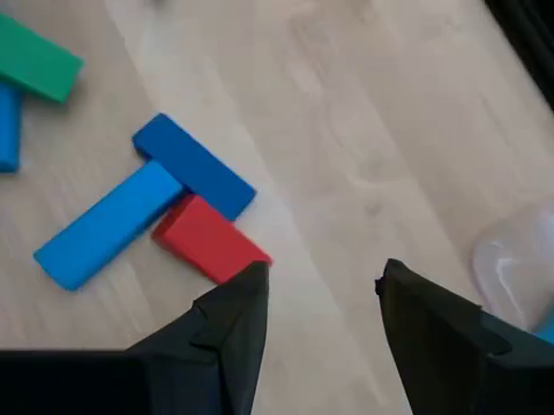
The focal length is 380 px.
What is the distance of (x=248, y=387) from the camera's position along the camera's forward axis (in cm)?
7.9

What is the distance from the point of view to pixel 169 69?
0.238 m

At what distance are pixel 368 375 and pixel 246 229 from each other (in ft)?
0.365

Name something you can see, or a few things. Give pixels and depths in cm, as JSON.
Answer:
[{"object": "red block", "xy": [210, 243], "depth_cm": 19.7}, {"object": "light blue bar", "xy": [109, 226], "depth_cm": 19.1}, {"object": "dark blue block", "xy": [193, 164], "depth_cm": 21.0}]

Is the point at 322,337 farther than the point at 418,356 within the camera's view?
Yes

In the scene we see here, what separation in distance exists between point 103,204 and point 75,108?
6.6 centimetres

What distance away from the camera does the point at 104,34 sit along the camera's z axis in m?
0.234

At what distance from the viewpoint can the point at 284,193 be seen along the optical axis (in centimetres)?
23.3

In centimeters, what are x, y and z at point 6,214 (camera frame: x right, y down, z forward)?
(-13.9, 0.4, 19.5)

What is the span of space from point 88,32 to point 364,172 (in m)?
0.194

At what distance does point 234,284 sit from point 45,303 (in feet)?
0.491

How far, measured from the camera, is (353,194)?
24.4 cm

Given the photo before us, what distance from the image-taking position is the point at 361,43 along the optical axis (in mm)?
280

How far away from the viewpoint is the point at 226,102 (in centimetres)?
24.1

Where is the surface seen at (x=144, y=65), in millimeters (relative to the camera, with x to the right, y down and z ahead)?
(-82, -89, 235)

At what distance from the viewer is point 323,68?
0.266 meters

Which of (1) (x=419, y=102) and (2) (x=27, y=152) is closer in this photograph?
(2) (x=27, y=152)

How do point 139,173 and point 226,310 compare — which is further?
point 139,173
